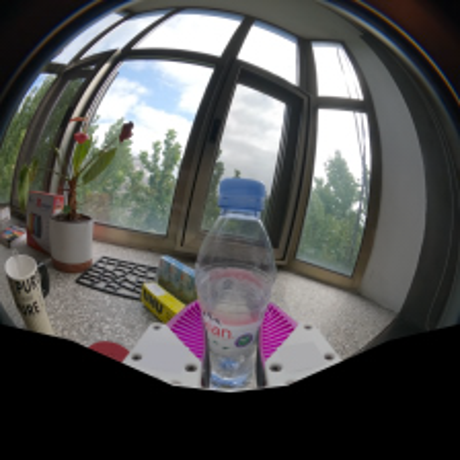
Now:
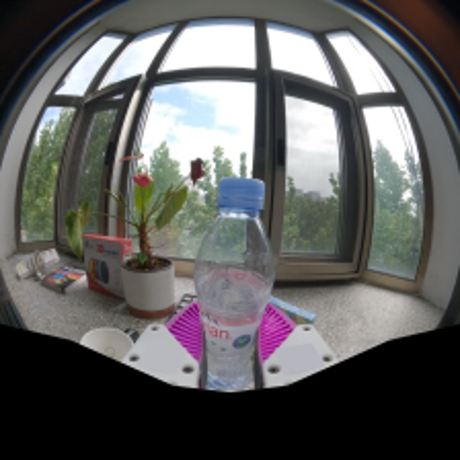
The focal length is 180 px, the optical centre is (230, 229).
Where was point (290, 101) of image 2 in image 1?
[241, 89]
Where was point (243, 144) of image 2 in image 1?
[183, 121]
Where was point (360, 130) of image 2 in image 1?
[307, 126]
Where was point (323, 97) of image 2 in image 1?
[278, 91]
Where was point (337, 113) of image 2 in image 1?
[288, 109]
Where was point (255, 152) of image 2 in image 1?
[192, 130]
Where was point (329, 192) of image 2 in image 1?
[260, 177]
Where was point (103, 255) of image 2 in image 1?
[40, 209]
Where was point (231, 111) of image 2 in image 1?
[181, 91]
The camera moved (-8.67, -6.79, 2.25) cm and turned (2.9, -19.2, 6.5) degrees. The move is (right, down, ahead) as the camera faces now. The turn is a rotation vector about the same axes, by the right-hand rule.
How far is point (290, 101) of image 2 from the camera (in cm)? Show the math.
Match in image 1: (241, 89)
Lens distortion: too large to triangulate
Depth by eye ≈ 73.7 cm
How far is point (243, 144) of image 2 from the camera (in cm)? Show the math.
Match in image 1: (183, 121)
Lens distortion: too large to triangulate
Depth by eye ≈ 79.9 cm
